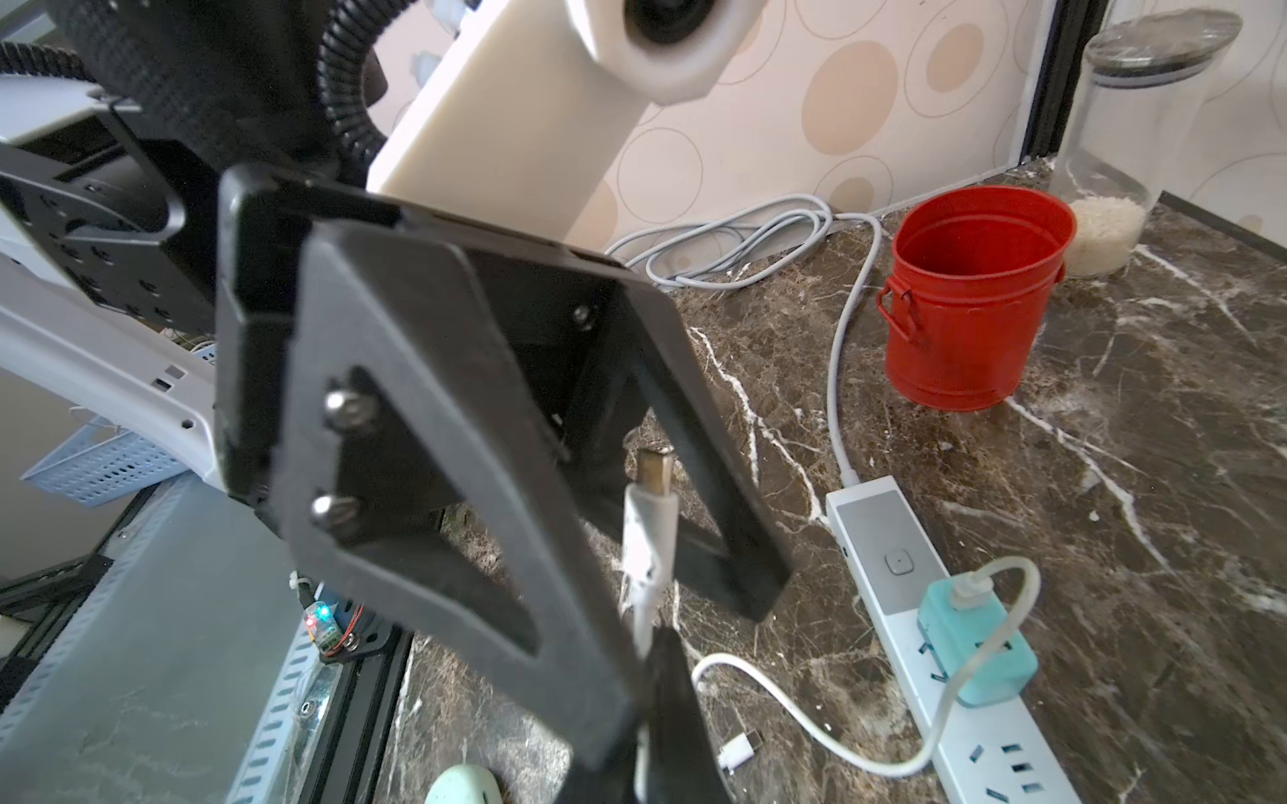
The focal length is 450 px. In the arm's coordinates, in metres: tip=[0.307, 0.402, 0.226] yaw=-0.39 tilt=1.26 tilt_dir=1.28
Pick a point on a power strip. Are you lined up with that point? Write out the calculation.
Power strip: at (990, 760)
Where the gripper would land if lowered vertically: (644, 656)
Gap right in the picture ~ 0.104 m
Gap up in the picture ~ 0.005 m (measured in the arm's xy plane; from this camera angle, the point appears below the landing spot)
Picture right, in the arm's axes = (cos(yaw), sin(yaw)) = (cos(-0.39), sin(-0.39)) = (0.925, -0.380)
Picture up, in the arm's axes = (-sin(yaw), cos(yaw)) = (0.380, 0.925)
Move = gap right * picture right + gap up * picture up = 0.104 * (0.925, -0.380) + 0.005 * (0.380, 0.925) = (0.098, -0.035) m
Target = tip + move = (0.307, 0.402) + (0.098, -0.035) = (0.405, 0.367) m
Length of the move = sqrt(0.098**2 + (-0.035)**2) = 0.104 m
Lined up (within 0.02 m)? 0.104 >= 0.02, so no
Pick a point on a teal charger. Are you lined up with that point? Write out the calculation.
Teal charger: at (974, 646)
Where the gripper would land if lowered vertically: (644, 656)
Gap right in the picture ~ 0.103 m
Gap up in the picture ~ 0.035 m
Picture right, in the arm's axes = (cos(yaw), sin(yaw)) = (cos(-0.39), sin(-0.39)) = (0.925, -0.380)
Picture up, in the arm's axes = (-sin(yaw), cos(yaw)) = (0.380, 0.925)
Move = gap right * picture right + gap up * picture up = 0.103 * (0.925, -0.380) + 0.035 * (0.380, 0.925) = (0.109, -0.007) m
Target = tip + move = (0.307, 0.402) + (0.109, -0.007) = (0.416, 0.395) m
Length of the move = sqrt(0.109**2 + (-0.007)**2) = 0.109 m
Lined up (within 0.02 m)? 0.109 >= 0.02, so no
